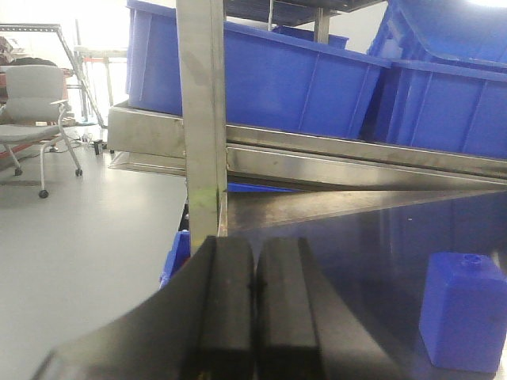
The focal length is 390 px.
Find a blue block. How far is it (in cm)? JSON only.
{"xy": [463, 313], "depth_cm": 26.3}
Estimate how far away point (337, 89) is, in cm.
71.5
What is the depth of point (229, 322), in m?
0.075
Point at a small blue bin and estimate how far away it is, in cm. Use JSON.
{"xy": [451, 32], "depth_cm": 92.3}
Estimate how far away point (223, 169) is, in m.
0.604
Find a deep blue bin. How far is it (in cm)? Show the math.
Position in the image: (442, 107)
Edge pixels: (439, 150), (450, 66)
Size in the image = sqrt((450 - 439)^2 + (150 - 66)^2) = 85 px
Actual size: about 14.5 cm
Distance from the camera = focal length * actual size / size in the image = 390 * 14.5 / 85 = 66.5 cm
